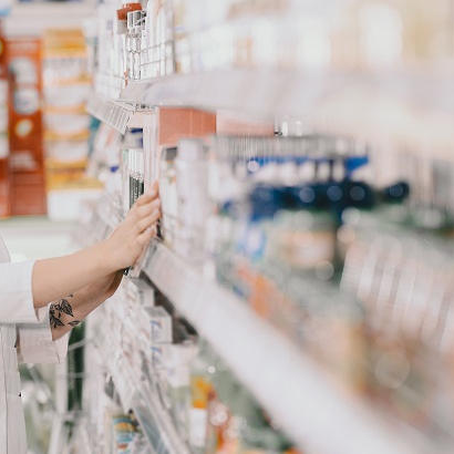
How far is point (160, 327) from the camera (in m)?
2.08
